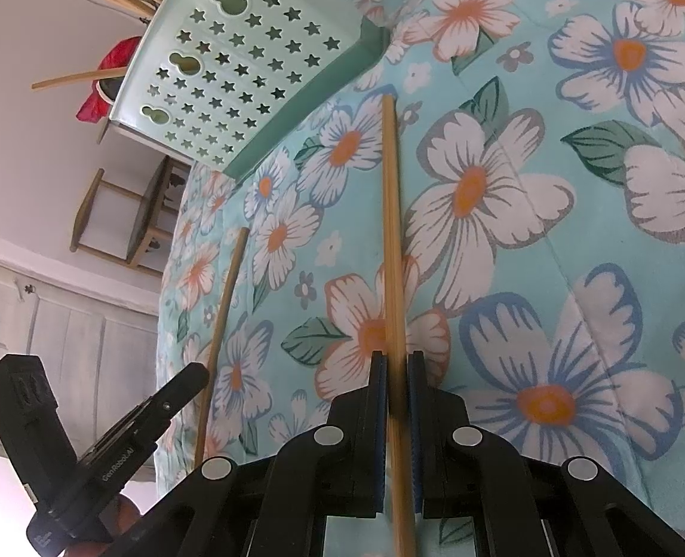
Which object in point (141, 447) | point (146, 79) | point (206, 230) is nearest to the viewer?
point (141, 447)

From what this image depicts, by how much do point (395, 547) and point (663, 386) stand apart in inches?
3.82

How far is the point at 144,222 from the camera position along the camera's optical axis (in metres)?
1.244

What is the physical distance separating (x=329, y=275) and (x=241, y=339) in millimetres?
81

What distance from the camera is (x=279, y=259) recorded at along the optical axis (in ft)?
0.659

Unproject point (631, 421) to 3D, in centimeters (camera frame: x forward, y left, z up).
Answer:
(6.4, -6.9, -3.6)

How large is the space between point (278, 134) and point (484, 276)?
0.673 feet

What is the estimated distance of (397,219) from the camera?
0.453 feet

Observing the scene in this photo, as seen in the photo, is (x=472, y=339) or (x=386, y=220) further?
(x=386, y=220)

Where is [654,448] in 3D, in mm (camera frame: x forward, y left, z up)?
(57, -72, -42)

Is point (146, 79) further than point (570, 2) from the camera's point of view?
Yes

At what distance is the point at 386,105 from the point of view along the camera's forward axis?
0.536 feet

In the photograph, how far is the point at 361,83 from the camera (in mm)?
188

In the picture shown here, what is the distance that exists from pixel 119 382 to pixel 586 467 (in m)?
1.928

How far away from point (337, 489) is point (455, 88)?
0.152 meters

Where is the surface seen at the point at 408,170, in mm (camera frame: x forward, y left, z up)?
(143, -26, 44)

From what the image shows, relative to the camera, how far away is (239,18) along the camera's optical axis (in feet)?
0.570

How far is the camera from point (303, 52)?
19.9cm

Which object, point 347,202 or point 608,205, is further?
point 347,202

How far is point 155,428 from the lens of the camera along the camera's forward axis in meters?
0.177

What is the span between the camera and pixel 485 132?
12.1 centimetres

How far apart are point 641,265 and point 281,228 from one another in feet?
0.582

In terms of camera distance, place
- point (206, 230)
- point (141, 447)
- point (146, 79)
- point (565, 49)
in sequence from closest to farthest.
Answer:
point (565, 49)
point (141, 447)
point (146, 79)
point (206, 230)
